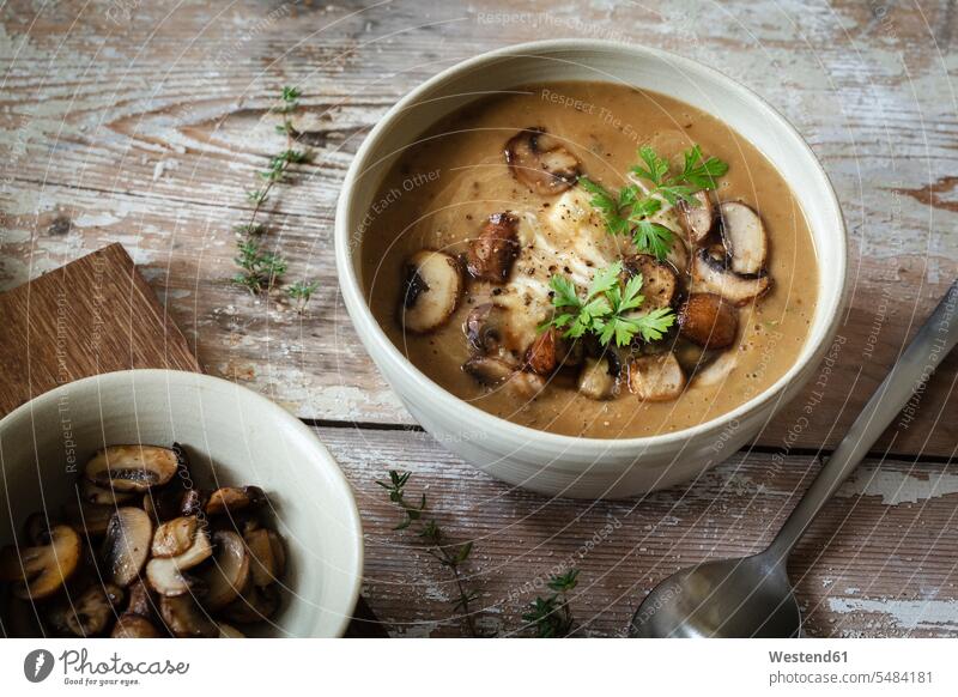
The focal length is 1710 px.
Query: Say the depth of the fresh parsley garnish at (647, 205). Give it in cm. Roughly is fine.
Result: approximately 50 centimetres
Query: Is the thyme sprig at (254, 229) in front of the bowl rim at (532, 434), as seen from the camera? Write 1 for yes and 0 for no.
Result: 0
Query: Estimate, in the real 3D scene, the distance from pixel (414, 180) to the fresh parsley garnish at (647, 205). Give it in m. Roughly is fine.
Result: approximately 0.07 metres
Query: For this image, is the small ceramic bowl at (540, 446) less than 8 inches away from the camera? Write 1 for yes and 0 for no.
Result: 0
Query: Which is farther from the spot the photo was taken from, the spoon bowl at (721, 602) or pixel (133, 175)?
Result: pixel (133, 175)
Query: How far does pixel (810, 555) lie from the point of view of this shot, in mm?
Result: approximately 516 millimetres
